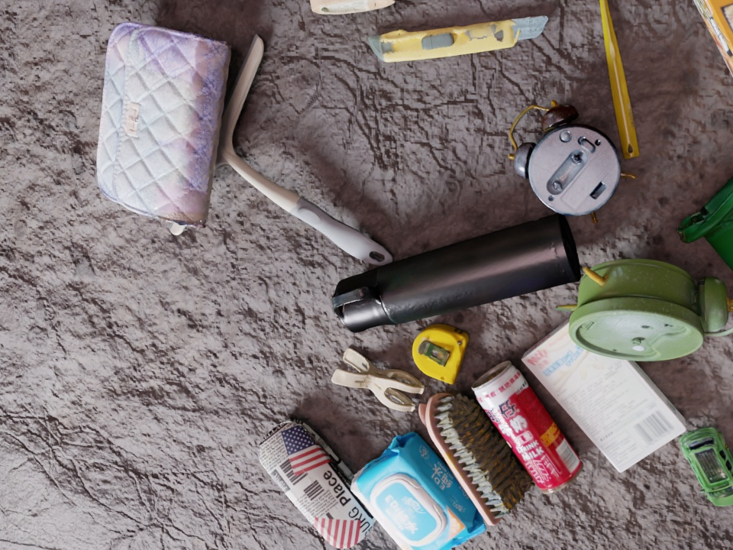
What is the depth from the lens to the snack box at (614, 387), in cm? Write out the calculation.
Edge pixels: (552, 331), (656, 450)
True size parallel to the image plane ≈ 15.9 cm
Size in pixels = √((656 - 552)² + (450 - 331)²) = 158 px
Focal length ≈ 700 px
Distance = focal length · true size / size in pixels = 700 · 15.9 / 158 = 70.4 cm
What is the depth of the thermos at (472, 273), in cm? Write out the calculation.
Edge pixels: (332, 306), (576, 245)
True size parallel to the image plane ≈ 24.7 cm
Size in pixels = √((576 - 332)² + (306 - 245)²) = 252 px
Distance = focal length · true size / size in pixels = 700 · 24.7 / 252 = 68.6 cm
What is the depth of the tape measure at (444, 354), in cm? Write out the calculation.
Edge pixels: (448, 325), (429, 376)
True size parallel to the image plane ≈ 5.8 cm
Size in pixels = √((448 - 429)² + (376 - 325)²) = 54 px
Distance = focal length · true size / size in pixels = 700 · 5.8 / 54 = 75.2 cm
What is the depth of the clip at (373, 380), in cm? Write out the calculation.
Edge pixels: (342, 355), (423, 391)
True size parallel to the image plane ≈ 9.7 cm
Size in pixels = √((423 - 342)² + (391 - 355)²) = 89 px
Distance = focal length · true size / size in pixels = 700 · 9.7 / 89 = 76.3 cm
